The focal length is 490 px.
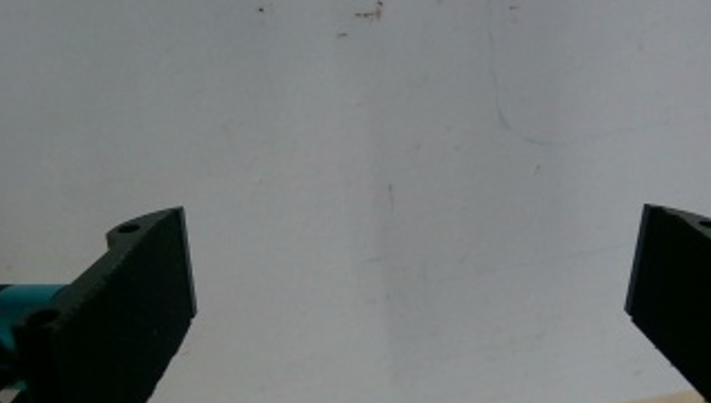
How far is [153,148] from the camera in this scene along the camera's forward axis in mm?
255

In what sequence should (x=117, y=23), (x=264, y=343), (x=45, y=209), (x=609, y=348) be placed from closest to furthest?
(x=117, y=23)
(x=45, y=209)
(x=264, y=343)
(x=609, y=348)

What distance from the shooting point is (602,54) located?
25.8cm

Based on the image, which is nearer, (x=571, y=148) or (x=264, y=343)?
(x=571, y=148)

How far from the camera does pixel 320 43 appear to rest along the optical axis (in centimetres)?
24.5

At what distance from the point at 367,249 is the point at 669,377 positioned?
0.239 metres

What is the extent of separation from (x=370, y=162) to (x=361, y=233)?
0.043 meters

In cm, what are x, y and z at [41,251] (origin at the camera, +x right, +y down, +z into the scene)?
(-17.4, 2.8, 26.9)

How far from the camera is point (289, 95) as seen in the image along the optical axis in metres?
0.252

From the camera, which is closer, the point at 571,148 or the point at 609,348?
the point at 571,148

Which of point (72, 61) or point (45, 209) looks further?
point (45, 209)

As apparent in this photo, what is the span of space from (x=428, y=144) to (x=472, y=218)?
5.3 centimetres

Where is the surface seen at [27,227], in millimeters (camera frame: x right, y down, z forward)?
(-179, 14, 264)

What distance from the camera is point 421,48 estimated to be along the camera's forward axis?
0.250m

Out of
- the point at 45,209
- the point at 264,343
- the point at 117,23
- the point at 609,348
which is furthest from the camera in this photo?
the point at 609,348

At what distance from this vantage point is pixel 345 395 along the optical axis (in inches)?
12.50

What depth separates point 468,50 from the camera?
0.252 m

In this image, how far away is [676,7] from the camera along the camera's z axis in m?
0.253

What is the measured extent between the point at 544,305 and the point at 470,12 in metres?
0.184

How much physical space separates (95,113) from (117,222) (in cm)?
6.0

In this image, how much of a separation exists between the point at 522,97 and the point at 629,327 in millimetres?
176

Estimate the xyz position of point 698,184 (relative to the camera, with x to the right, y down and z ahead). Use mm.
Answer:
(206, -10, 289)

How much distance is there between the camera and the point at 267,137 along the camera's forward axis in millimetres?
258
